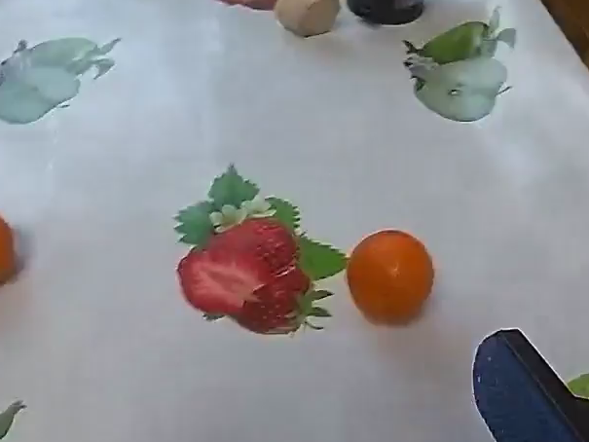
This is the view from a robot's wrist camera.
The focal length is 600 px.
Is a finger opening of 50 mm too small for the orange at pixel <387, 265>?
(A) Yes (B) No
(B) No
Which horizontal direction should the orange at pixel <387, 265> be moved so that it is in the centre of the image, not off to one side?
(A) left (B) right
(A) left
